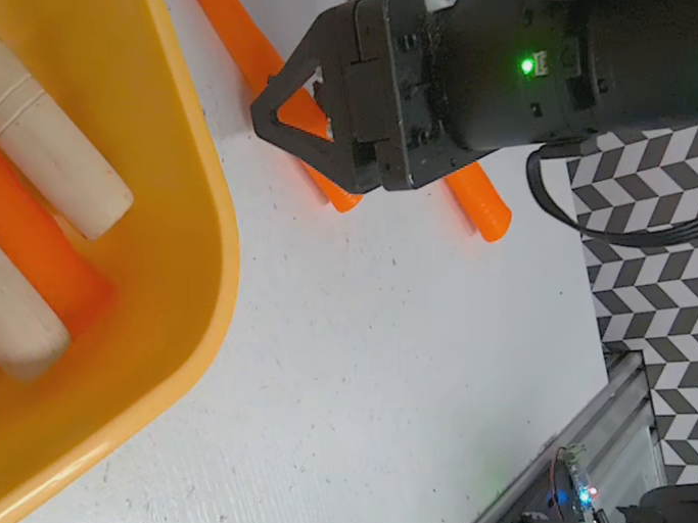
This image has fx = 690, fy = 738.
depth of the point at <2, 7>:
22.2 cm.
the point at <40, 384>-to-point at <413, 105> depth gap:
6.6 cm.
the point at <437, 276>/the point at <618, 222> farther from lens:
The point at <618, 222>.
